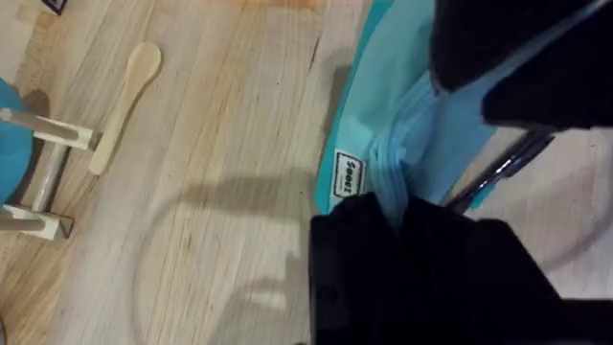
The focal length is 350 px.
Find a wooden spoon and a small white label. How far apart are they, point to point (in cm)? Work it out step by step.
Wooden spoon: pixel (146, 57), depth ≈ 27.7 cm
Small white label: pixel (348, 183), depth ≈ 20.4 cm
Difference across the image ≈ 18.1 cm
Depth difference = 27.7 − 20.4 = 7.3 cm
Distance = √(difference across the image² + depth difference²) = √(18.1² + 7.3²) = 19.5 cm
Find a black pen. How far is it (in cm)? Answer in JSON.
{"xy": [533, 143], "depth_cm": 25.7}
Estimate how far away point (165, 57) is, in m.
0.28
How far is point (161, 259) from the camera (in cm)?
25.9
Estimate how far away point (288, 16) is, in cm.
28.3
